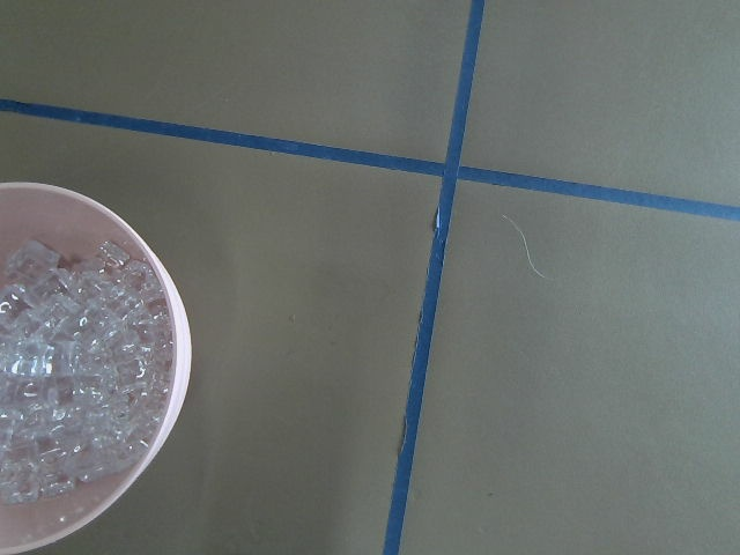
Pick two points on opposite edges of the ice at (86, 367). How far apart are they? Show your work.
Actual size: about 14.3 cm
Opposite edges: (86, 260), (86, 481)
Size in the image = 481 - 260 = 221 px
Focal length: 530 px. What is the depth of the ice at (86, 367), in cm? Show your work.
Depth = focal length * actual size / size in the image = 530 * 14.3 / 221 = 34.3 cm
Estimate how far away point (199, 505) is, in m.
0.368
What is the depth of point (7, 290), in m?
0.348
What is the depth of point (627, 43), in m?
0.406
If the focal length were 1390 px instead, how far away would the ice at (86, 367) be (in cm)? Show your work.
Depth = focal length * actual size / size in the image = 1390 * 14.3 / 221 = 89.9 cm
